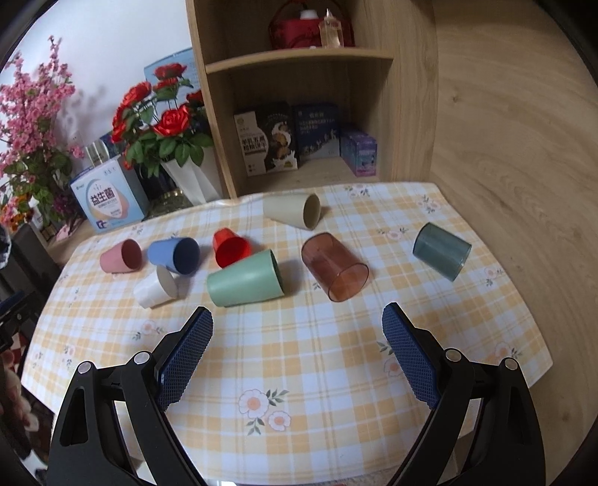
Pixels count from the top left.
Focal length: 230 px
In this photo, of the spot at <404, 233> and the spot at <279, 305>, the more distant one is the spot at <404, 233>.
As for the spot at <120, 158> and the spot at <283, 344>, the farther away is the spot at <120, 158>.
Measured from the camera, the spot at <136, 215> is 25.6 in away.
